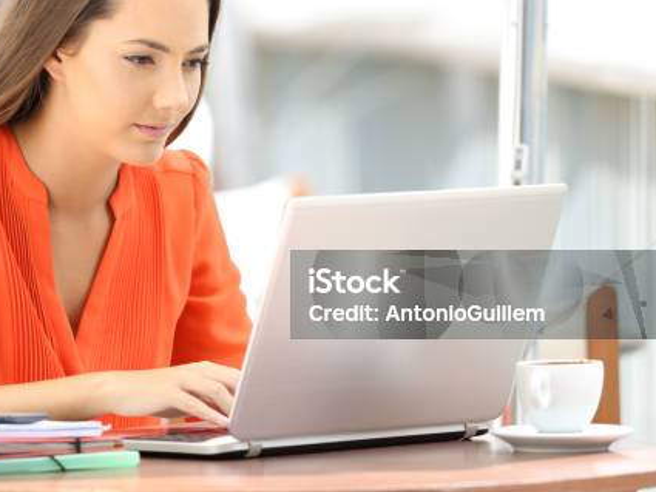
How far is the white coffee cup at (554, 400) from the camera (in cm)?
388.2
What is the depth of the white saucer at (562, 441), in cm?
387.0
